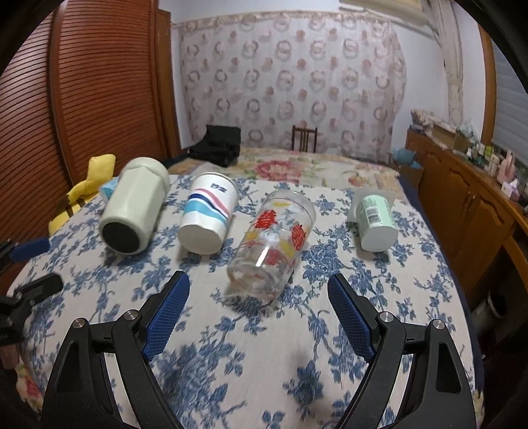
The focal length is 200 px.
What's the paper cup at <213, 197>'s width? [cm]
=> Roughly 5.3 centimetres
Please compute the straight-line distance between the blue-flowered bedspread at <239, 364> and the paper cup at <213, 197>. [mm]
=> Roughly 172 millimetres
